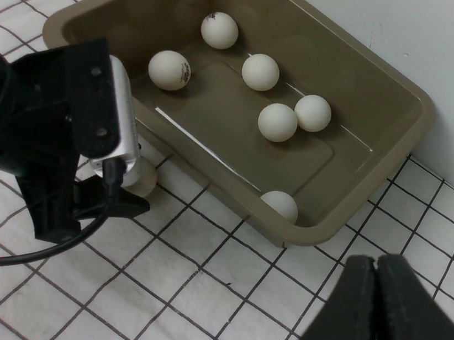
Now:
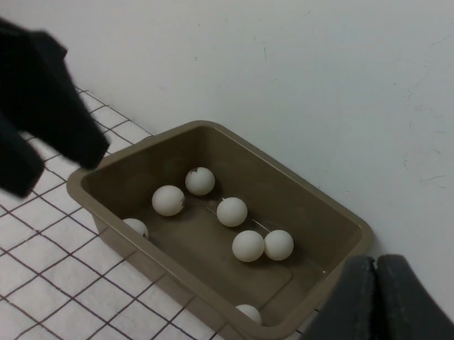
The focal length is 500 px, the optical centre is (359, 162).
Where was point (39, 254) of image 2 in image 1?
hidden
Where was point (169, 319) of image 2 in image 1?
[187, 202]
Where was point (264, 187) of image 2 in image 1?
[299, 43]
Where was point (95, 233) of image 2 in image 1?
hidden
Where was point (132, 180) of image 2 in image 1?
[133, 27]
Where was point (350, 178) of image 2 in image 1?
[412, 36]
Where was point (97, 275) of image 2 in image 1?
hidden
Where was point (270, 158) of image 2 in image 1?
[307, 3]
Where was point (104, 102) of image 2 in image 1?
out of view
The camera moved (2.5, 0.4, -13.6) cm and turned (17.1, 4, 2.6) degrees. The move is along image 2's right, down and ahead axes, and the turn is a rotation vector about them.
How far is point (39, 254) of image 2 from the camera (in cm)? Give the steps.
Same point in image 1: hidden, so can't triangulate
Estimated depth ~ 56.3 cm
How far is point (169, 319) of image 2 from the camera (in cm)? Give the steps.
Same point in image 1: (187, 202)
Lens distortion: small
With the camera's turn undone = (187, 202) rotated by (-17.1, -4, -2.6) degrees = (138, 374)
Disparity in y = 374 - 319 = 55 px
Pixels from centre = 374 - 162 = 212 px
Depth = (focal length * move down - pixels from centre * move ahead) / disparity = (500 * 0.4 - 212 * (-13.6)) / 55 = (200 - (-2883.2)) / 55 = 3083.2 / 55 = 56.1 cm
